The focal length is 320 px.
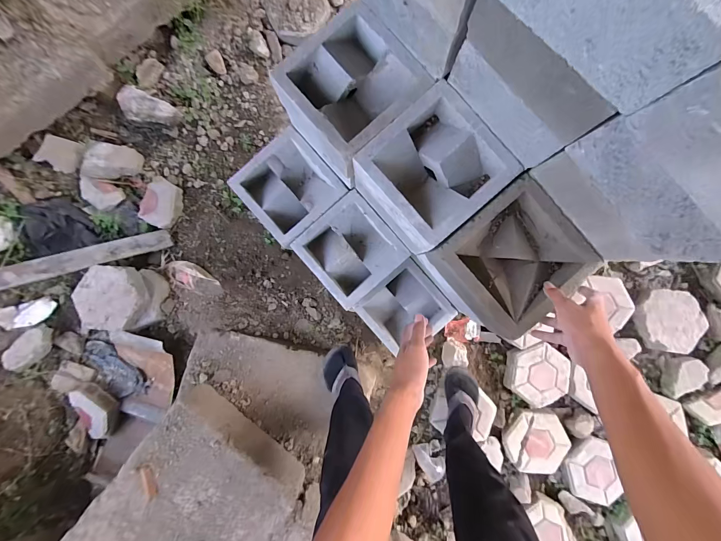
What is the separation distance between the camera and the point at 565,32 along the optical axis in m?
0.300

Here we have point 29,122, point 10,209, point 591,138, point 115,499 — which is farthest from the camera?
point 10,209

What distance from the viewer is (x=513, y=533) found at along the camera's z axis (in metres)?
0.574

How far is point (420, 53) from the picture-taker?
1.710 feet

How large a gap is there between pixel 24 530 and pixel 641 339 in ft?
6.788

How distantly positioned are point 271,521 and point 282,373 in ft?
1.229

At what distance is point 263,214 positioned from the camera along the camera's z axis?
2.394 feet

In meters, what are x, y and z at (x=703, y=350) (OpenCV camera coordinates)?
(1.168, 0.274, 1.090)

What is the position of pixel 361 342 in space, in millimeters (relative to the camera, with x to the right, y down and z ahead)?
(4, 250, 1116)

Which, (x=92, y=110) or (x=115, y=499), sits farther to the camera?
(x=92, y=110)

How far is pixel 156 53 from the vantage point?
1.086 meters

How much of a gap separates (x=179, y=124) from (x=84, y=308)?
2.227 feet

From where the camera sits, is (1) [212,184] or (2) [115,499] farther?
(1) [212,184]

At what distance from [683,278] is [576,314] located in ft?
3.374

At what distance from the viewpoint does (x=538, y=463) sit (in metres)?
1.083

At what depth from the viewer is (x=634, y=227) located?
1.394ft

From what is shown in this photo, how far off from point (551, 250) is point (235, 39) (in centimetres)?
119.3

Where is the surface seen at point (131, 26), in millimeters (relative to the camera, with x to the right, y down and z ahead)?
(-670, -716, 940)

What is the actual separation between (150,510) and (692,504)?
1.068 metres

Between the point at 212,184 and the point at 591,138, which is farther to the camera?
the point at 212,184

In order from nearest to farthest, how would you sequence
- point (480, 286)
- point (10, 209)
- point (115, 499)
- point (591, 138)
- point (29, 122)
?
point (591, 138) → point (480, 286) → point (115, 499) → point (29, 122) → point (10, 209)

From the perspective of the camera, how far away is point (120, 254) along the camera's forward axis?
1049 millimetres

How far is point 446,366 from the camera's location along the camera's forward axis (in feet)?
3.515
